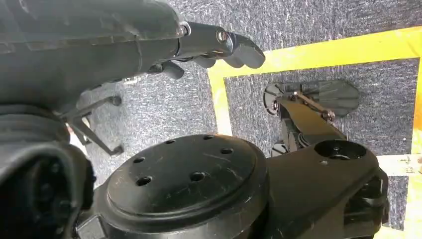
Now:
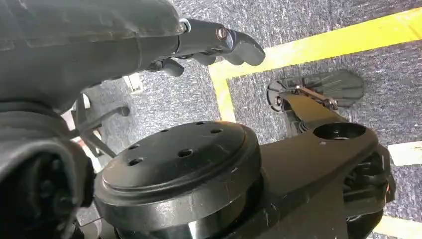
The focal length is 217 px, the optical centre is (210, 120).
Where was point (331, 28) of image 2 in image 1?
[332, 37]
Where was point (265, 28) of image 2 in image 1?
[267, 30]
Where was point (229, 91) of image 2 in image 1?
[225, 90]
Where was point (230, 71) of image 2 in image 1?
[228, 70]
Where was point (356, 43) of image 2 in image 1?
[356, 54]
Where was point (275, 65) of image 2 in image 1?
[274, 69]
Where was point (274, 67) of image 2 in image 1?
[273, 70]
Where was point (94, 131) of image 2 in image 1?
[83, 119]
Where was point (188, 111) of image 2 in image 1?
[182, 106]
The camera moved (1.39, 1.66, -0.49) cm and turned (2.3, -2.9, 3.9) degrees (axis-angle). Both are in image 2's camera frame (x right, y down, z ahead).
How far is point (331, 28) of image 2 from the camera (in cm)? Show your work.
Same point in image 1: (332, 37)
Lens distortion: small
Corrected for the turn = (332, 37) rotated by (-2.3, 2.9, -3.9) degrees = (339, 36)
Disparity in x = 339 - 331 = 8 px, too small to triangulate
Depth ≈ 40.8 cm
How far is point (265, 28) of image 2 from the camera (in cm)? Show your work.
Same point in image 1: (267, 30)
Lens distortion: small
Corrected for the turn = (267, 30) rotated by (-2.3, 2.9, -3.9) degrees = (272, 35)
Disparity in x = 272 - 265 = 7 px, too small to triangulate
Depth ≈ 46.3 cm
